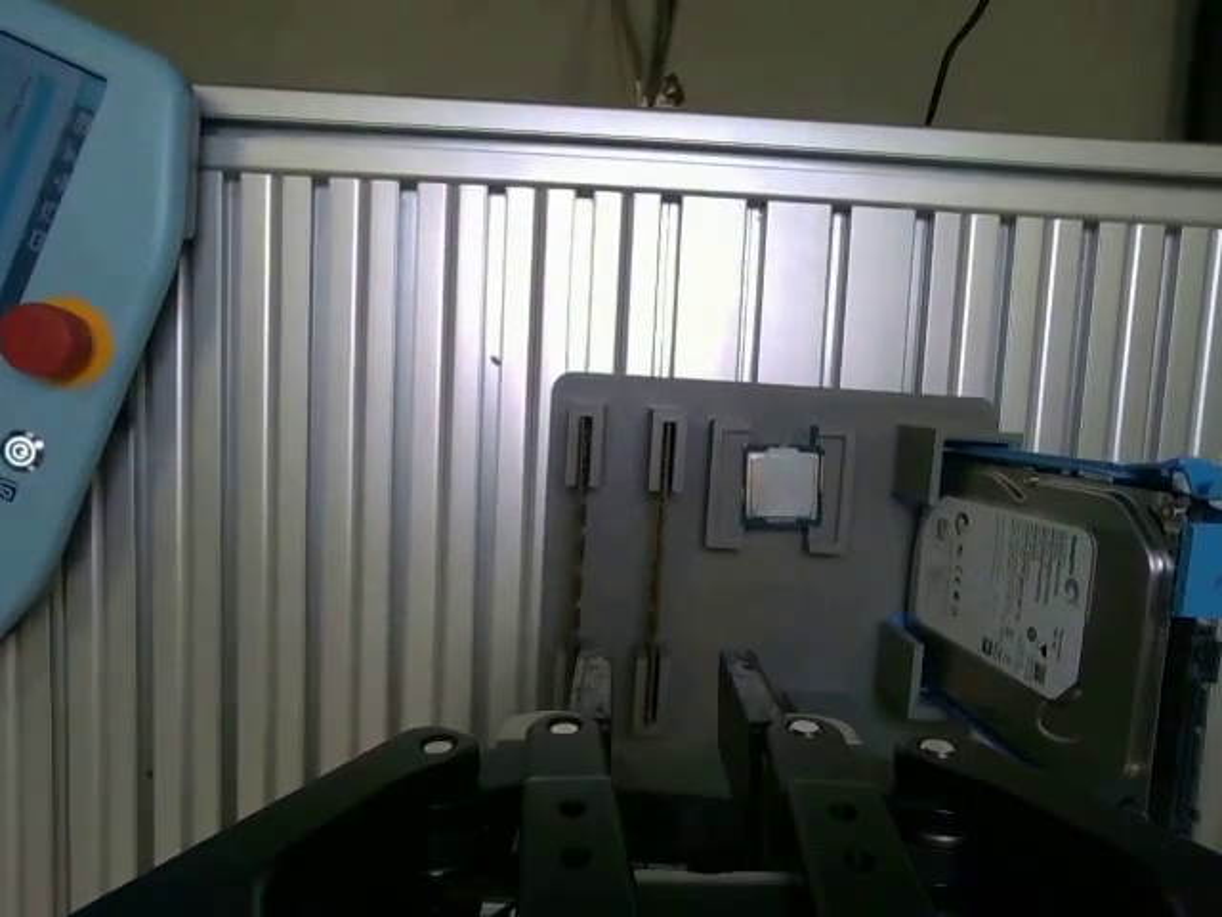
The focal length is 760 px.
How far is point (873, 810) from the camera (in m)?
0.091
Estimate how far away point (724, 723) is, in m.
0.153
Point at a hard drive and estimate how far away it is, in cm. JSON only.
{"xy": [1041, 572], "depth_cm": 25.5}
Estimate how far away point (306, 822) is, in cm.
8.8
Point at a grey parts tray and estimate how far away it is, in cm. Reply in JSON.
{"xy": [799, 593], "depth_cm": 35.2}
